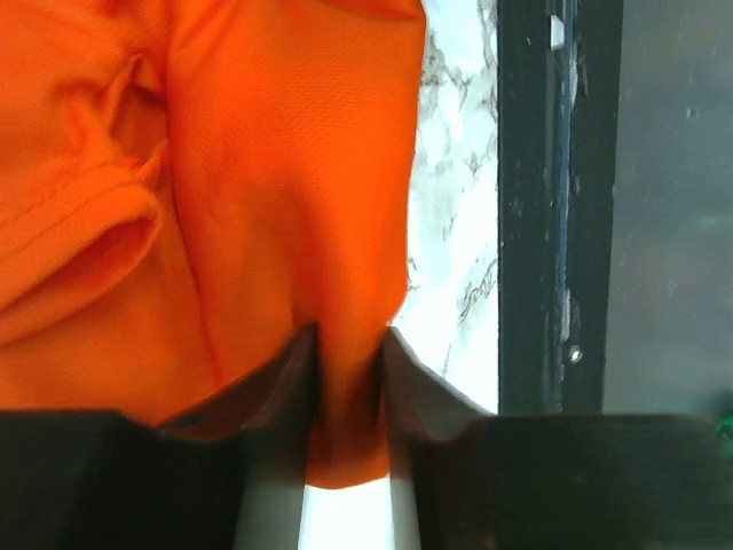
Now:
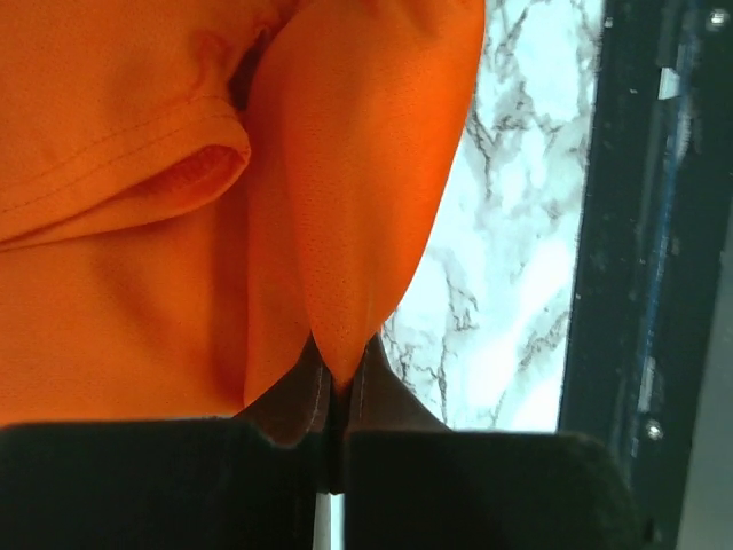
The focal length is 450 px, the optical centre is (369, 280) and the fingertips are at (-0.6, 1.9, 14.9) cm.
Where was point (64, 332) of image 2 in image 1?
out of view
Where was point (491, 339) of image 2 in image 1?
[432, 296]
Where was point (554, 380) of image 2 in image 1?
[491, 325]
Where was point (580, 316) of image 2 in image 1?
[506, 262]
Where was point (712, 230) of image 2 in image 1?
[603, 168]
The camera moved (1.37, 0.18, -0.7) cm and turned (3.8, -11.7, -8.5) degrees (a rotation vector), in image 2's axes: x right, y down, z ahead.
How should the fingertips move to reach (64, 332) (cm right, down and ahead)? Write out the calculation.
In image 1: out of view, so can't triangulate
Estimated depth ≈ 13.4 cm
Right of the camera = (x - centre x) · depth / focal length = (64 - 369) · 13.4 / 450 = -9.1 cm
Down from the camera = (y - centre y) · depth / focal length = (332 - 280) · 13.4 / 450 = 1.5 cm
From the fingertips = (right, down, depth) - fingertips = (-9.1, 1.5, 13.4) - (-0.6, 1.9, 14.9) = (-8.5, -0.4, -1.5) cm
Between the fingers? no
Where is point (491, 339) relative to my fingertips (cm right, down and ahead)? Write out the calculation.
In image 1: (432, 296)
Lens distortion: small
Without the rotation = (432, 296) rotated by (-3.8, 11.7, 8.5) degrees = (525, 344)
Shift in x = 525 - 491 = 34 px
Pixels from centre = 525 - 369 = 156 px
Depth = (focal length · move right - pixels from centre · move ahead) / shift = (450 · 1.37 - 156 · (-0.7)) / 34 = (616.5 - (-109.2)) / 34 = 725.7 / 34 = 21.3 cm
Right of the camera = (x - centre x) · depth / focal length = (491 - 369) · 21.3 / 450 = 5.8 cm
Down from the camera = (y - centre y) · depth / focal length = (339 - 280) · 21.3 / 450 = 2.8 cm
From the fingertips = (right, down, depth) - fingertips = (5.8, 2.8, 21.3) - (-0.6, 1.9, 14.9) = (6.4, 0.9, 6.4) cm
Between the fingers? no
